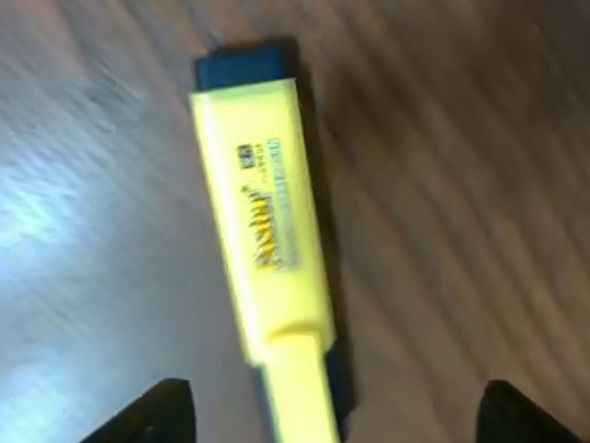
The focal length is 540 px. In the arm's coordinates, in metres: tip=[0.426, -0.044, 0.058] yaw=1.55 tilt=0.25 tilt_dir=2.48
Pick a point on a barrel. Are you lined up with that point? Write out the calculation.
Barrel: pixel (266, 235)
Spot straight below the gripper: (299, 297)
Gap right in the image ≈ -0.008 m
Gap up in the image ≈ 0.017 m
Image right, in the arm's axes = (cos(yaw), sin(yaw)) = (cos(1.55), sin(1.55)) = (0.021, 1.000)
Image up, in the arm's axes = (-sin(yaw), cos(yaw)) = (-1.000, 0.021)
Move = gap right × image right + gap up × image up = -0.008 × (0.021, 1.000) + 0.017 × (-1.000, 0.021) = (-0.017, -0.008) m
Target = tip + move = (0.426, -0.044) + (-0.017, -0.008) = (0.409, -0.052) m
Length of the move = √((-0.017)² + (-0.008)²) = 0.019 m
Lined up (within 0.02 m)? 0.019 < 0.02, so yes
